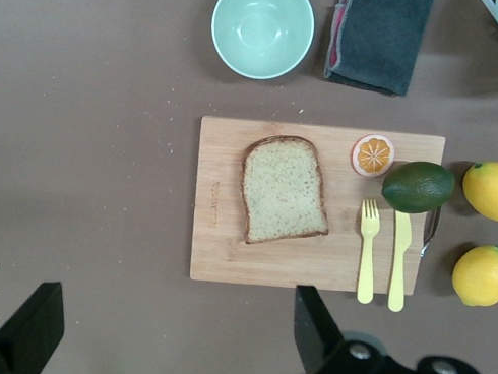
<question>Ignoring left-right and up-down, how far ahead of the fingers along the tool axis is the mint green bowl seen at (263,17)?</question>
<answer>0.352 m</answer>
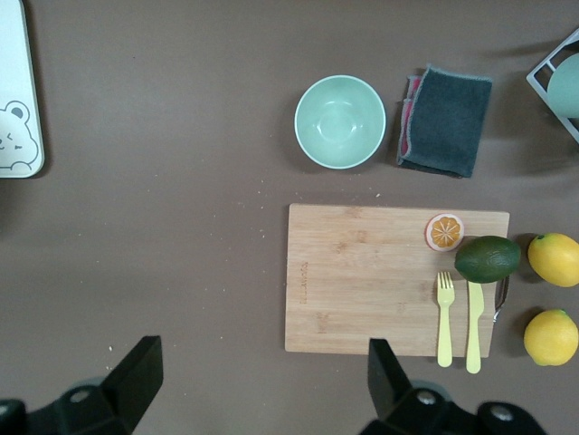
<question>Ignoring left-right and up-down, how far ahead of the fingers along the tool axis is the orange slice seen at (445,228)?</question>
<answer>0.353 m</answer>
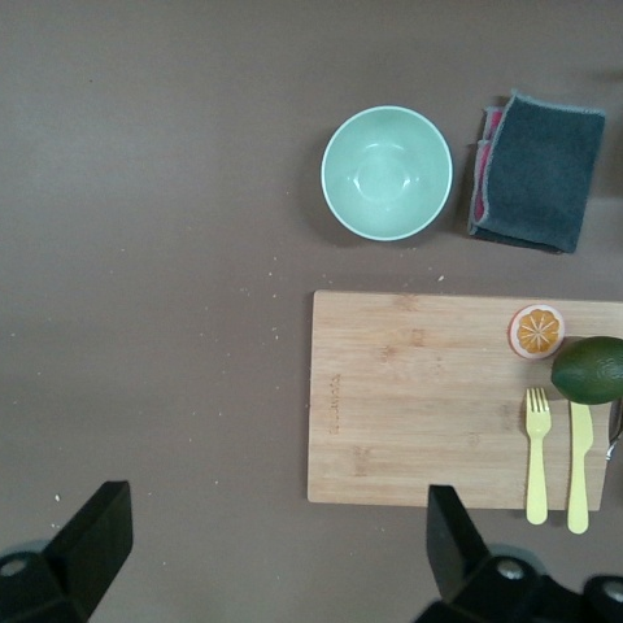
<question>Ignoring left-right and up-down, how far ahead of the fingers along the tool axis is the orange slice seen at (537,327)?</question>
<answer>0.352 m</answer>
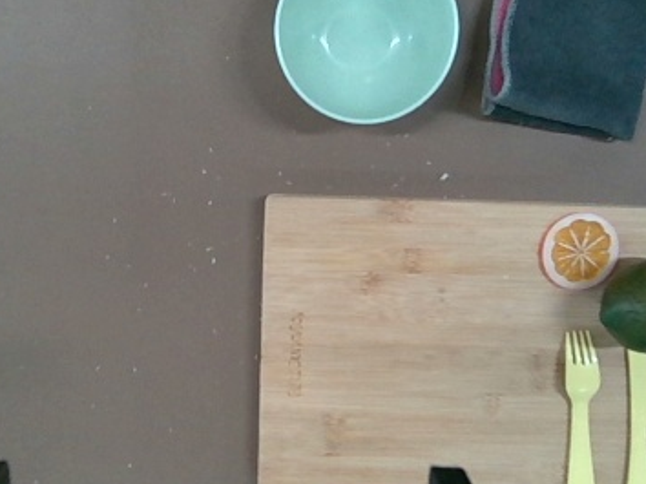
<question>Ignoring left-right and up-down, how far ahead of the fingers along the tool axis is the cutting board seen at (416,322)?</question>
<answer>0.365 m</answer>
